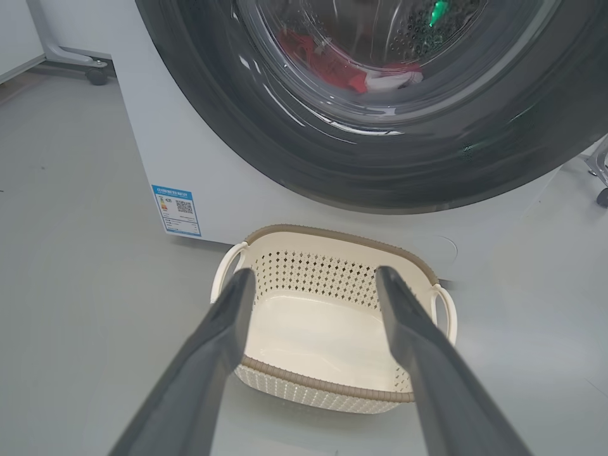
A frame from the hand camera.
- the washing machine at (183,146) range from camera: 42.7 centimetres
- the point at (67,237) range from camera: 56.5 centimetres
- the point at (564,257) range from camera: 69.3 centimetres
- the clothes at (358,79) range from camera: 36.9 centimetres
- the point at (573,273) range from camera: 66.0 centimetres
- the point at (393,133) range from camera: 34.9 centimetres
